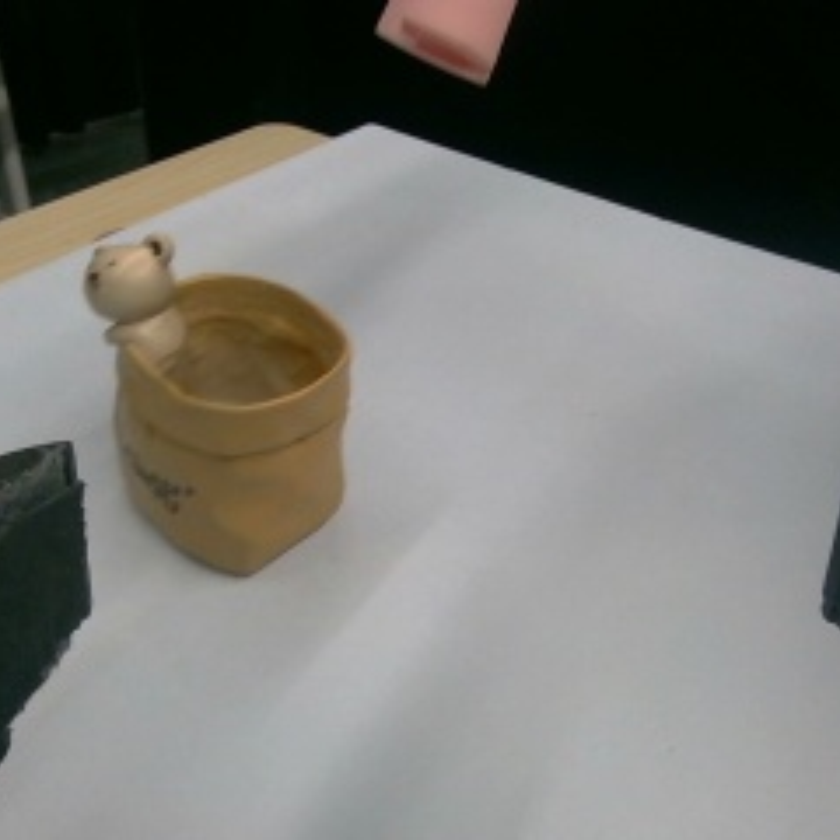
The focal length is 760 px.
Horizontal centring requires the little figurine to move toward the right.
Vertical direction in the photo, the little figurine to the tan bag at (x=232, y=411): down.
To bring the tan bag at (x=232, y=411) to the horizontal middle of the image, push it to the right.
